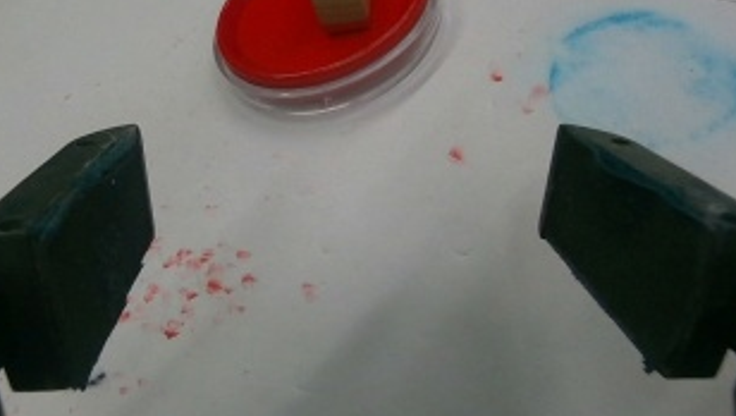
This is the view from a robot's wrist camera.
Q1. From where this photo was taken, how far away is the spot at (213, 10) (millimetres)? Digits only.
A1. 213

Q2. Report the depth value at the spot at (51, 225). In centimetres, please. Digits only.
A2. 6.6

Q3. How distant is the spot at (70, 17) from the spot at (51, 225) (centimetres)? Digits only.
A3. 22.9

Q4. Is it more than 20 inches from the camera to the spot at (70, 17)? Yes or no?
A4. no

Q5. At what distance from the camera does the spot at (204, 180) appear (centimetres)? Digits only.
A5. 16.5

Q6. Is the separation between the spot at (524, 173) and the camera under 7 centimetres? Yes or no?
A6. no

